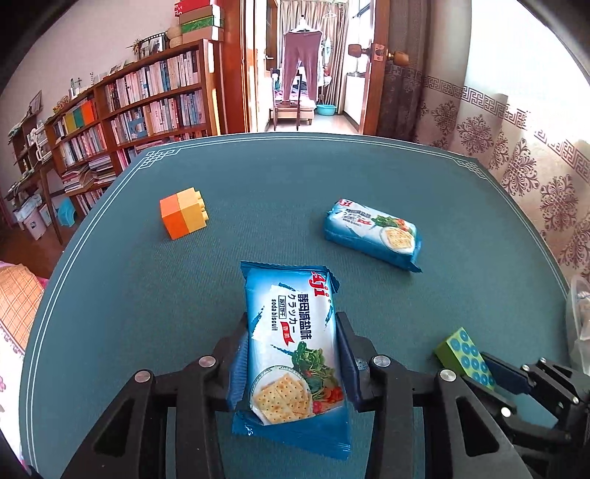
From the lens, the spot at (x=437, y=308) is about 0.162 meters away.
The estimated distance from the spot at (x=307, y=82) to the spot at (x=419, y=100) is 1.913 meters.
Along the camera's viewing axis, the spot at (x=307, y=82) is 1.952 meters out.
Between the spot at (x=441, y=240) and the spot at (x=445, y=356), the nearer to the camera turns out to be the spot at (x=445, y=356).
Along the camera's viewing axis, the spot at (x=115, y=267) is 0.182 meters out.
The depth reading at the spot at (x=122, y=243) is 0.203 meters.
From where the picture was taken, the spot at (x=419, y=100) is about 0.626 meters away.
